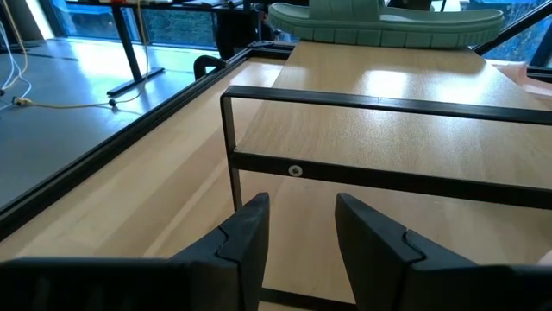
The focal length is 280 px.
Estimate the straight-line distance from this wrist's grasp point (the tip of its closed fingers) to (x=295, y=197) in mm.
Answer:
230

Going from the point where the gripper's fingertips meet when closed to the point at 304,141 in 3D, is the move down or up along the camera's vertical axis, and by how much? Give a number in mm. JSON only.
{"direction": "up", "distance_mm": 28}

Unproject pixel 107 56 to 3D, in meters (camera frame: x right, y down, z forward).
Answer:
(-2.121, -1.257, 3.423)

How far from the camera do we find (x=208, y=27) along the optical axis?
3.184 metres

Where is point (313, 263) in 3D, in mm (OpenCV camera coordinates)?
(33, 100, 264)

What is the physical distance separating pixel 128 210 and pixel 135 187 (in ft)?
0.127

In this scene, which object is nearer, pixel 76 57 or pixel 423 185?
pixel 423 185

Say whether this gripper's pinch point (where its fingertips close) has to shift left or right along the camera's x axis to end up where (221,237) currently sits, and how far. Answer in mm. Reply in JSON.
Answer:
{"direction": "left", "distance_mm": 24}

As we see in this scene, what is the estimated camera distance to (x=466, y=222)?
30.6cm

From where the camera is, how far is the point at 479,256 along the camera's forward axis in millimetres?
271

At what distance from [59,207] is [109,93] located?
2581 millimetres

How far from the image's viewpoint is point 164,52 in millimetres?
3512

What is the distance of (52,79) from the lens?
281.4 cm

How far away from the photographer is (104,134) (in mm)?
2028

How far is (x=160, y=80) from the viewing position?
2.809 metres

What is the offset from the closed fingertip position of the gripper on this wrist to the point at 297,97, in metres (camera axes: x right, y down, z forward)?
(-0.002, -0.046, 0.015)

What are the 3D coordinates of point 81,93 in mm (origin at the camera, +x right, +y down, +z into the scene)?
(-1820, -595, 2552)

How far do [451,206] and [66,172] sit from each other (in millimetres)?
469

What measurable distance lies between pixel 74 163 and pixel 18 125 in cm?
246.6

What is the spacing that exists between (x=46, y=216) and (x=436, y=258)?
384 millimetres

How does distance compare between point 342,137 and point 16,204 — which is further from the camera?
point 16,204

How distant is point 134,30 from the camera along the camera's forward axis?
10.373ft

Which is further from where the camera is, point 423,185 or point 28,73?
point 28,73

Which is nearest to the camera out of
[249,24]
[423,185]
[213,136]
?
[423,185]

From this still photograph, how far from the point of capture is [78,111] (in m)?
2.293

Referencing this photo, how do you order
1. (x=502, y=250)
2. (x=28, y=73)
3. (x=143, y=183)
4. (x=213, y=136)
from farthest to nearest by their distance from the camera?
1. (x=28, y=73)
2. (x=213, y=136)
3. (x=143, y=183)
4. (x=502, y=250)

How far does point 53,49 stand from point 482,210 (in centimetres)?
480.1
